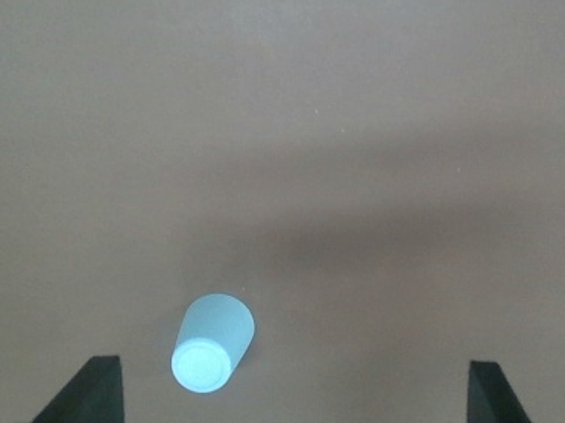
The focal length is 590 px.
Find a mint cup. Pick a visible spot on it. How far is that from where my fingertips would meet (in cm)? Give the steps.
Where the fingertips would meet: at (300, 372), depth ≈ 16.4 cm
Mint cup: at (216, 334), depth ≈ 55.6 cm
Ahead = object depth - fingertip depth = 55.6 - 16.4 = 39.2 cm
Right of the fingertips ≈ -10.6 cm
Down from the fingertips ≈ 10.7 cm
Distance = √(ahead² + right² + down²) = √(39.2² + (-10.6)² + 10.7²) = 42.0 cm
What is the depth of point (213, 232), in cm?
60.9
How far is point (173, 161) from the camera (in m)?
0.594
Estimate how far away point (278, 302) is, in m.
0.624
